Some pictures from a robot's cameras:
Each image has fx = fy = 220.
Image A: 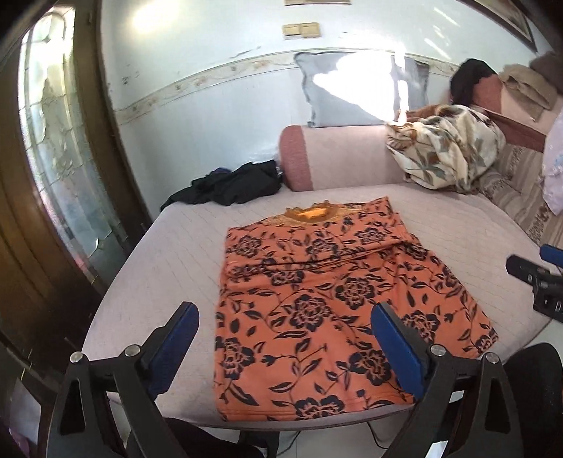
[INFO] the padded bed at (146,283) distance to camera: 46.8 centimetres
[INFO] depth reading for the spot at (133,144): 100.4 centimetres
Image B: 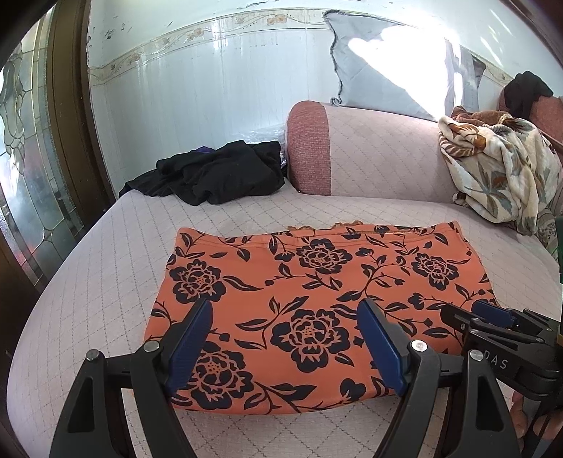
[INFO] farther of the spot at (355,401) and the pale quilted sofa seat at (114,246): the pale quilted sofa seat at (114,246)
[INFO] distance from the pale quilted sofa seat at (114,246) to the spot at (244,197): 30.0 centimetres
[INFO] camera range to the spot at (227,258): 28.8 centimetres
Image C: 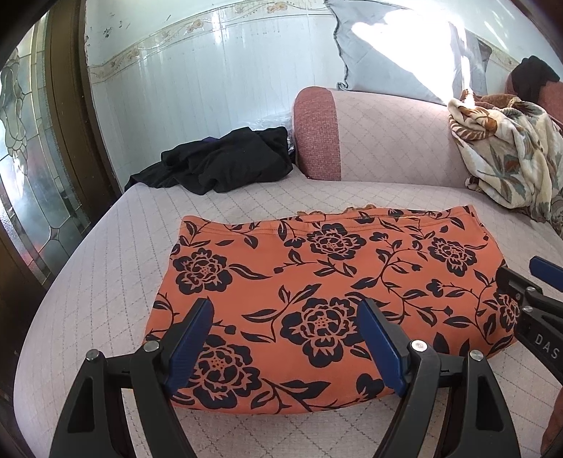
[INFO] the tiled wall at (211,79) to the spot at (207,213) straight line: 57.5 centimetres
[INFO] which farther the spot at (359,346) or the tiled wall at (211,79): the tiled wall at (211,79)
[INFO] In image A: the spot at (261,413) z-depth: 20.4 centimetres
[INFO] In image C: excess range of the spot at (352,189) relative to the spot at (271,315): 25.3 centimetres
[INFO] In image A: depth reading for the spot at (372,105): 78.8 centimetres
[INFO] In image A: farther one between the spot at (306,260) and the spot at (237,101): the spot at (237,101)
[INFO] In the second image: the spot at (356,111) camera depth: 52.1 centimetres
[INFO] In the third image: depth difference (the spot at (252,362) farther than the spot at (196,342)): 6.3 centimetres
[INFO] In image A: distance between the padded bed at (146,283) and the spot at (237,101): 88.0 centimetres
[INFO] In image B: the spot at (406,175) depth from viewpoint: 49.3 centimetres
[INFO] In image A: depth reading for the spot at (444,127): 56.7 centimetres
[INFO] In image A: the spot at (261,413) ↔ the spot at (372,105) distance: 104.3 centimetres
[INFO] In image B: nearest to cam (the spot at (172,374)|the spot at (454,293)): the spot at (172,374)
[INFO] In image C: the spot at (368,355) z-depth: 14.6 centimetres
